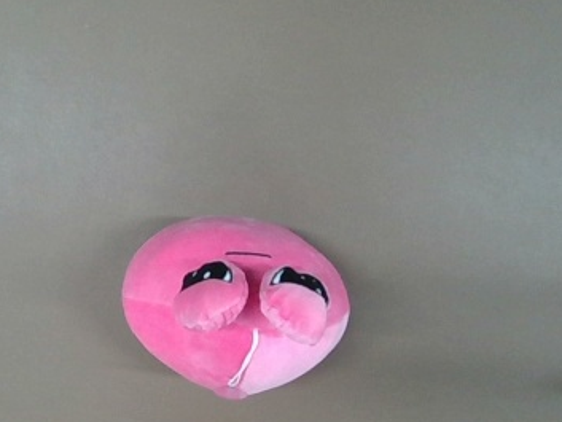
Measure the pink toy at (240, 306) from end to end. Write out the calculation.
Actual size ≈ 16.9 cm
Opposite edges: (150, 239), (316, 363)
Size in pixels = sqrt((316 - 150)^2 + (363 - 239)^2) = 207 px
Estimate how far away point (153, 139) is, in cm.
59.0
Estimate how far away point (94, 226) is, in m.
0.603
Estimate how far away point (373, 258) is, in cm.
59.7
